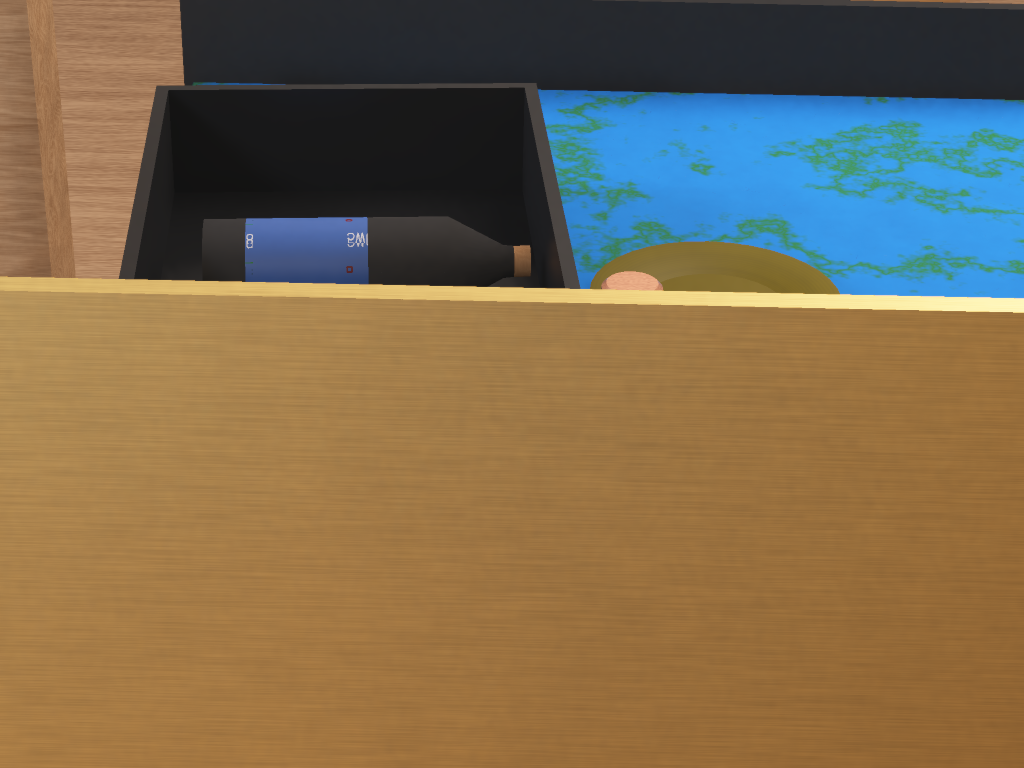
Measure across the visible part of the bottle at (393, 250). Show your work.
Actual size ≈ 31.2 cm
Endpoints: (202, 246), (530, 253)
Apparent size = √((530 - 202)² + (253 - 246)²) = 328 px
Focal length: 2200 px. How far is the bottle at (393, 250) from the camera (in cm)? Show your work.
Depth = focal length · actual size / apparent size = 2200 · 31.2 / 328 = 209.3 cm
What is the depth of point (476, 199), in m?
2.356
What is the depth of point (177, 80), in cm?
468.2
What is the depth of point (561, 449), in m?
1.449
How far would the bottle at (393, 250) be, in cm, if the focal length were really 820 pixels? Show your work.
Depth = focal length · actual size / apparent size = 820 · 31.2 / 328 = 78.0 cm
